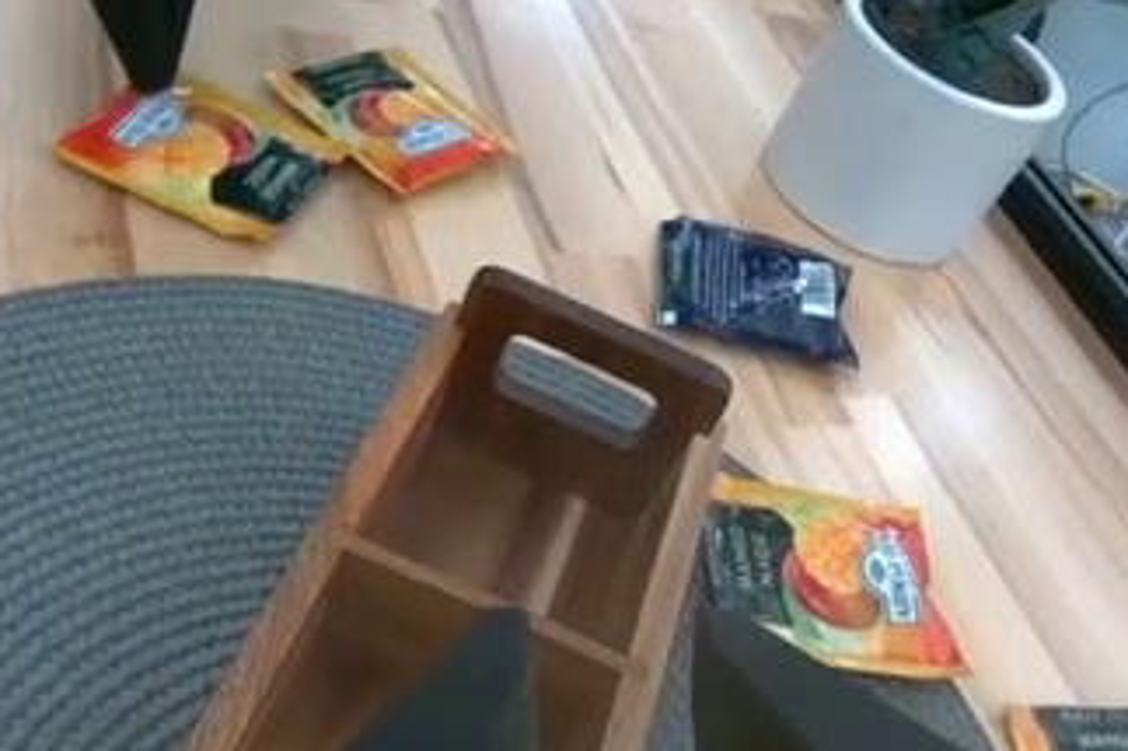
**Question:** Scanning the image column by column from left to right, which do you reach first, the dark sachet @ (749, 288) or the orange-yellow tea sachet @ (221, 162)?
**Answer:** The orange-yellow tea sachet

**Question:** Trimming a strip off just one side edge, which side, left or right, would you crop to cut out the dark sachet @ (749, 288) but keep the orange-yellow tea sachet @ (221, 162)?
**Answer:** Right

